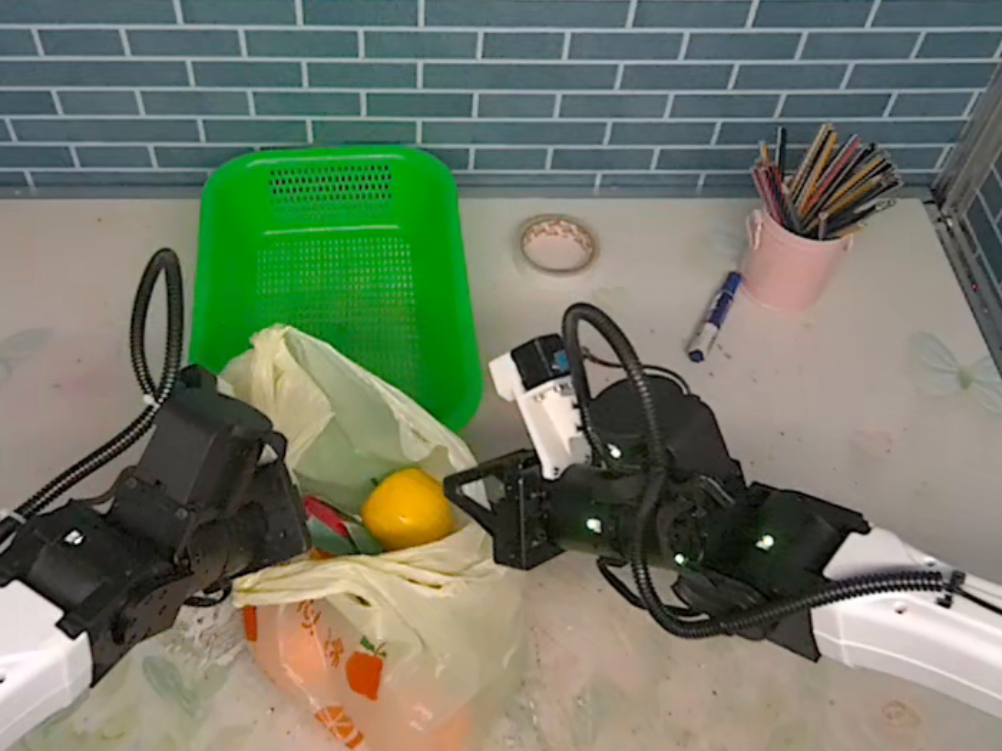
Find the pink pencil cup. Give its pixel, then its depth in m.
(787, 274), 1.099 m
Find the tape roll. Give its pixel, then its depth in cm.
(556, 247), 118.1 cm
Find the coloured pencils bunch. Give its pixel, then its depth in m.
(836, 182), 1.063 m
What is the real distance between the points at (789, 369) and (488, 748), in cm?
49.8
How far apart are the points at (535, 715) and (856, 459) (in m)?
0.406
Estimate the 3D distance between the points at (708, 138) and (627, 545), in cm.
68.6
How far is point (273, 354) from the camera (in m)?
0.758
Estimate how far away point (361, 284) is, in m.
1.146
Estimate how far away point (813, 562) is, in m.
0.570
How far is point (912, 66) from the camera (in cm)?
114.1
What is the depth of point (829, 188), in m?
1.072
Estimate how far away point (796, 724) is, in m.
0.859
